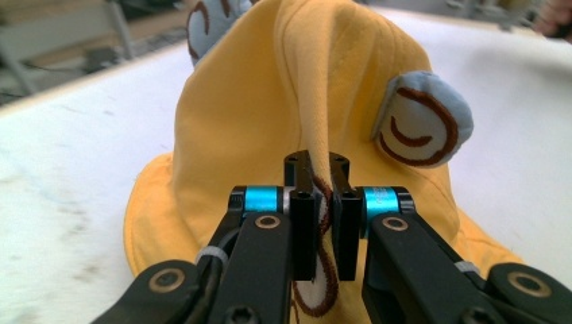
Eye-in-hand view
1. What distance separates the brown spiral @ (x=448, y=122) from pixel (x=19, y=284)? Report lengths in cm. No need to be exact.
About 26cm
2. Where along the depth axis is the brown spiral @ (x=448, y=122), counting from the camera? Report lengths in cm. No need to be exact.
About 14cm
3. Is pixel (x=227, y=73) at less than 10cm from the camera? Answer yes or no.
No
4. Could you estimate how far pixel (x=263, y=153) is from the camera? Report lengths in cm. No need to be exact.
About 17cm
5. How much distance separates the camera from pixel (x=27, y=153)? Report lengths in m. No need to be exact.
About 0.27m
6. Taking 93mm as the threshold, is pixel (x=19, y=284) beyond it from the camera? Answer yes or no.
Yes
